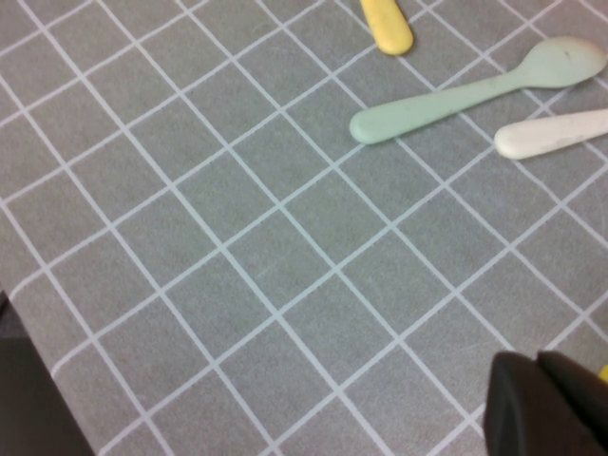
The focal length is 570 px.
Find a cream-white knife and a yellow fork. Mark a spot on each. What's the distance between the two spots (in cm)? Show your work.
Cream-white knife: at (556, 133), depth ≈ 32.0 cm
Yellow fork: at (385, 24), depth ≈ 35.6 cm
Difference in the image plane ≈ 11.6 cm
Depth difference = 35.6 − 32.0 = 3.6 cm
Distance = √(difference in the image plane² + depth difference²) = √(11.6² + 3.6²) = 12.1 cm
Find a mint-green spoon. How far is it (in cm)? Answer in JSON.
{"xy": [475, 90], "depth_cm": 33.7}
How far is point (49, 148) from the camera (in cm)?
33.6
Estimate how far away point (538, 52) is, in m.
0.341
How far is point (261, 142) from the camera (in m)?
0.334
